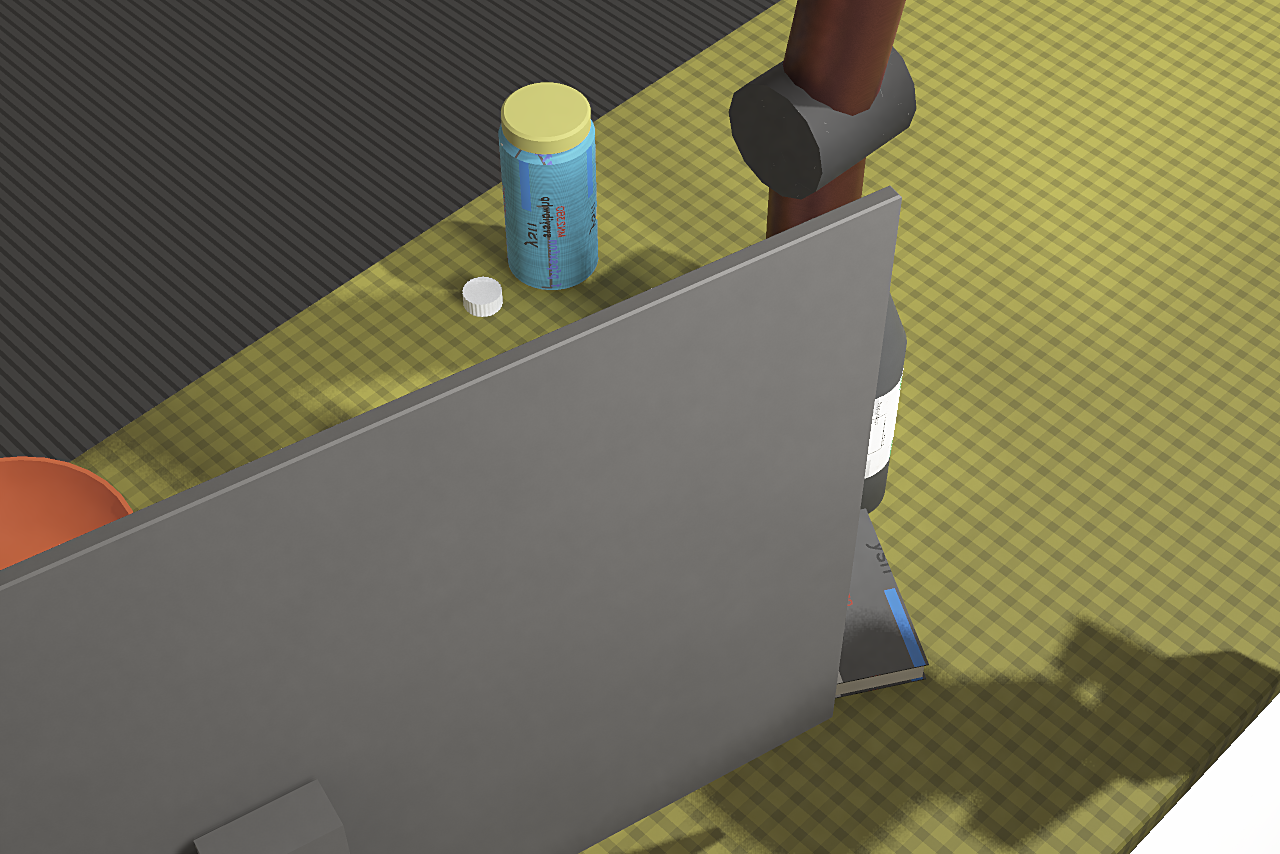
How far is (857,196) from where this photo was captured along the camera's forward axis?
1.252 m

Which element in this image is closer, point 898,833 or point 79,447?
point 898,833

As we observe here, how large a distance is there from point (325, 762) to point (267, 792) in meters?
0.026

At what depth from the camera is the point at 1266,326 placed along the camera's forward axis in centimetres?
136.0

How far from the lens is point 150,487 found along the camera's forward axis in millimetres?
1270

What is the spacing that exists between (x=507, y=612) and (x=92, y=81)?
2.387m

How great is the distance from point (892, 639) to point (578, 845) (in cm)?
27.5

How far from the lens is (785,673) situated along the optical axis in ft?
3.204

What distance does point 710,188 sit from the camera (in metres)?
1.453

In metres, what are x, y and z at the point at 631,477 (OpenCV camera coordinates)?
(-0.003, 0.020, 0.787)

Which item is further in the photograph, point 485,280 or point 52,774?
point 485,280

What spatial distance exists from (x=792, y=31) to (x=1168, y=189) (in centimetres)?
42.2

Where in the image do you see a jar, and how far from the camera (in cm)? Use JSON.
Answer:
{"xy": [549, 185], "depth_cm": 130.2}

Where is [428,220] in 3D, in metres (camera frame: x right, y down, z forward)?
(-0.300, -0.293, 2.779)

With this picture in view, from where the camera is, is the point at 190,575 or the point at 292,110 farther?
the point at 292,110

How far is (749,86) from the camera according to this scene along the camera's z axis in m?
1.187

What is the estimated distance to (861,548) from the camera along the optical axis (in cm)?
121.6

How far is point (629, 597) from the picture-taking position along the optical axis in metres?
0.848
